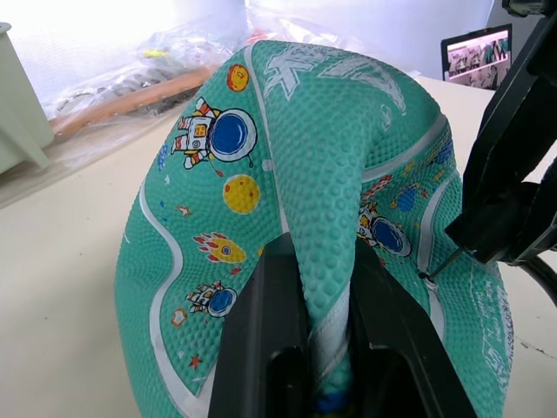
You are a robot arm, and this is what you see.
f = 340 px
Prompt: Along the viewing direction, how far away is the point at (296, 165)?
Response: 7.2 cm

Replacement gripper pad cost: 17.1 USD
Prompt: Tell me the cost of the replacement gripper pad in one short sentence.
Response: The replacement gripper pad costs 17.1 USD.

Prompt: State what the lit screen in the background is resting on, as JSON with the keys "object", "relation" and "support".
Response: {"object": "screen", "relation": "on", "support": "table"}

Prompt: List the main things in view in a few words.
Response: Green patterned item, black gripper, clear plastic bag, lit screen, table

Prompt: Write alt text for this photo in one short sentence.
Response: A black gripper pinches a green, space-themed item above a pale table.

